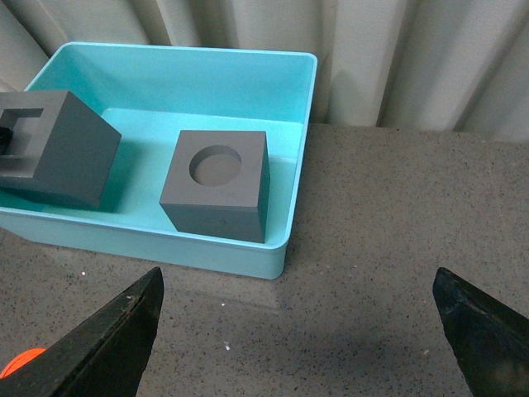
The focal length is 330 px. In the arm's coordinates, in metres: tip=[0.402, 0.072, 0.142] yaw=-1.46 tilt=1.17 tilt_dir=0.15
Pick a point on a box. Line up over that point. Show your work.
Box: at (281, 248)
Spot straight below the gripper: (297, 385)
Gap right in the image ≈ -0.007 m
Gap up in the image ≈ 0.077 m
Image right, in the arm's axes = (cos(yaw), sin(yaw)) = (cos(-1.46), sin(-1.46)) = (0.111, -0.994)
Image up, in the arm's axes = (-sin(yaw), cos(yaw)) = (0.994, 0.111)
Move = gap right × image right + gap up × image up = -0.007 × (0.111, -0.994) + 0.077 × (0.994, 0.111) = (0.076, 0.016) m
Target = tip + move = (0.402, 0.072) + (0.076, 0.016) = (0.478, 0.088) m
Length of the move = √(0.076² + 0.016²) = 0.078 m
Lined up to begin with (within 0.02 m)? 0.078 ≥ 0.02, so no
